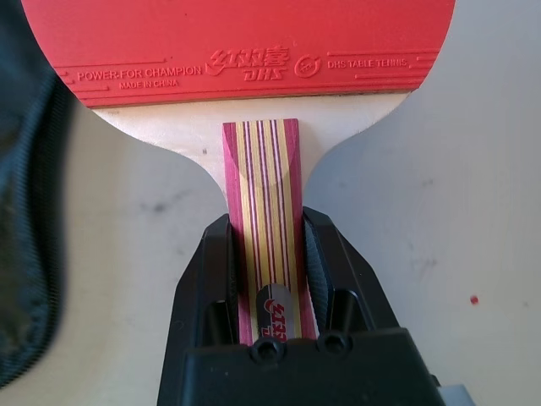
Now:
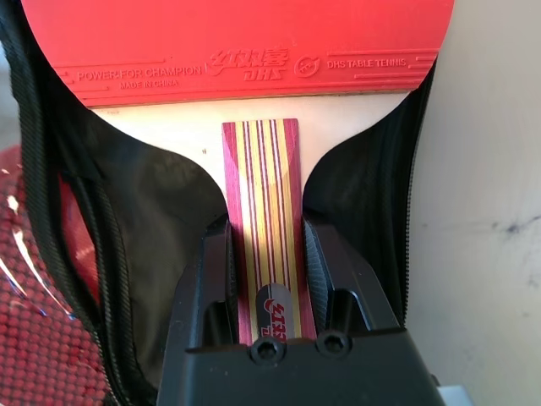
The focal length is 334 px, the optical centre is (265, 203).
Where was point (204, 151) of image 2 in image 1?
moved
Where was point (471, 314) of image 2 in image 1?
[139, 265]
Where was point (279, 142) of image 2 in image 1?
moved
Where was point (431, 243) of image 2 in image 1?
[95, 206]
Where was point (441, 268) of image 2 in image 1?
[107, 228]
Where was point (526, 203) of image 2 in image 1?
[170, 165]
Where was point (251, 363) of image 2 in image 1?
on the gripper
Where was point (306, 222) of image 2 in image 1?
on the gripper
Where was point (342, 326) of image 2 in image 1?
on the gripper
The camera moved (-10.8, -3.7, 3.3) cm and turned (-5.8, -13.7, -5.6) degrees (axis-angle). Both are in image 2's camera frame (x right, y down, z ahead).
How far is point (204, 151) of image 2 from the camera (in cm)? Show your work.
In image 1: it moved, so can't triangulate
Depth: about 11.3 cm
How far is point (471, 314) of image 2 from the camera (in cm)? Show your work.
In image 1: (139, 265)
Lens distortion: small
Corrected for the turn = (139, 265) rotated by (5.8, 13.7, 5.6) degrees = (222, 220)
Disparity in x = 222 - 471 = -249 px
Pixels from centre = 222 - 265 = -43 px
Depth = (focal length * move right - pixels from centre * move ahead) / disparity = (334 * (-10.8) - (-43) * 3.3) / (-249) = (-3607.2 - (-141.9)) / (-249) = -3465.3 / (-249) = 13.9 cm
